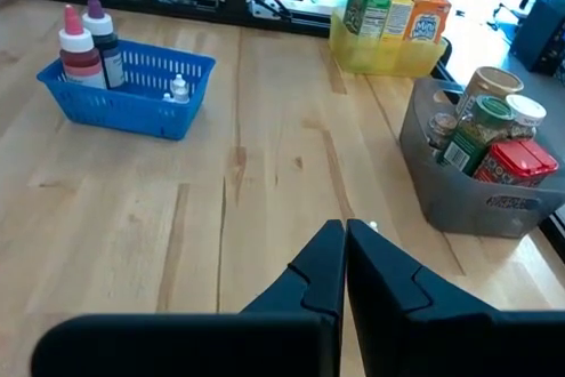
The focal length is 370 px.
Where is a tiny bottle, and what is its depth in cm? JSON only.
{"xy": [79, 53], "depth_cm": 35.8}
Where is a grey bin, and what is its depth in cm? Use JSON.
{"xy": [459, 200], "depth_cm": 36.2}
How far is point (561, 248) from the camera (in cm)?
40.4
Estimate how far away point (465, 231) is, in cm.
39.6
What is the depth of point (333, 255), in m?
0.081
